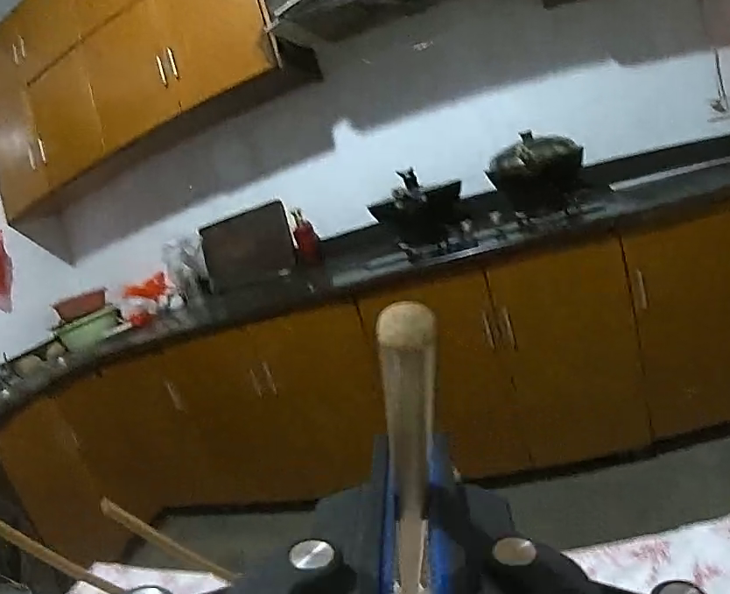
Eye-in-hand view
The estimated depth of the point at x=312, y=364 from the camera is 1.6 m.
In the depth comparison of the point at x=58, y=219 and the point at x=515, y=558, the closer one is the point at x=515, y=558.
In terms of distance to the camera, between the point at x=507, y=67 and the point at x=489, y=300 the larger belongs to the point at x=507, y=67.
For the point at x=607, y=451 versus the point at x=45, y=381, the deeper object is the point at x=45, y=381.
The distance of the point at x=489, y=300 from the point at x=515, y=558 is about 1.4 m.
